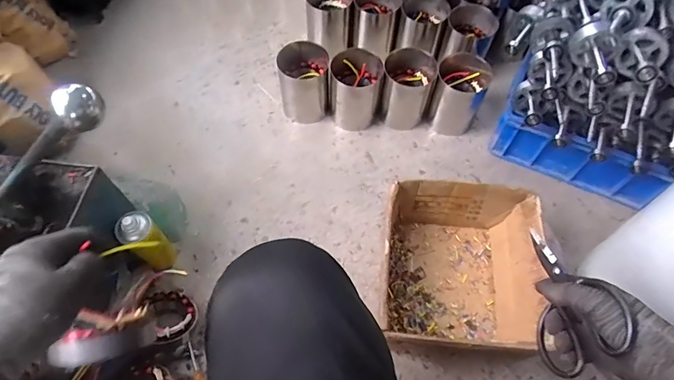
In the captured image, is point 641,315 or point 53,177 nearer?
point 641,315

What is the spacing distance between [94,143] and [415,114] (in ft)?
2.53

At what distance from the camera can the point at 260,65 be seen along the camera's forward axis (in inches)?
46.24

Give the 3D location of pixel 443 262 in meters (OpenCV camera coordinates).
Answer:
(0.223, 0.151, 0.903)

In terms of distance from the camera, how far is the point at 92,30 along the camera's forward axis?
123.7 cm

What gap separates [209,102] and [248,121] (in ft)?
0.39

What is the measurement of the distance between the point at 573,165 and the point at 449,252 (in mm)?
332

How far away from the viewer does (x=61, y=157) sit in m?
1.00

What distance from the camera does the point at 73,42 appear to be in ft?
3.91

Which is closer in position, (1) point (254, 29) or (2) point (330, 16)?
(2) point (330, 16)

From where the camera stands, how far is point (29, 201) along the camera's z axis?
66.1 centimetres

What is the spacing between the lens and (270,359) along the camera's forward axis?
0.37 m

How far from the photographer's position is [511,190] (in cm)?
82.3

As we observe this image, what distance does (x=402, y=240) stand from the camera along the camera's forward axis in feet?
3.00

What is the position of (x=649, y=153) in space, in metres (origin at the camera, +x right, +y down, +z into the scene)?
(0.620, -0.073, 0.853)

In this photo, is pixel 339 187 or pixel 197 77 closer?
pixel 339 187

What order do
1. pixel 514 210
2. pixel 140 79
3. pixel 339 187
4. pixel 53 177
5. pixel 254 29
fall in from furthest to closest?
pixel 254 29
pixel 140 79
pixel 339 187
pixel 514 210
pixel 53 177

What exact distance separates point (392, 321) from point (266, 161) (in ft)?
1.55

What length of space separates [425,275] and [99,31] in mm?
1126

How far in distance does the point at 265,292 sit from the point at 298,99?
70.2 cm

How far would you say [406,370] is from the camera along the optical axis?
31.85 inches

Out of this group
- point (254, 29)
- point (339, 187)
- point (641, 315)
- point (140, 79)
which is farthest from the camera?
point (254, 29)

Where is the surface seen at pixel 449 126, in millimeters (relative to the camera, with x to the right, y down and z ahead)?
(280, -157, 1068)
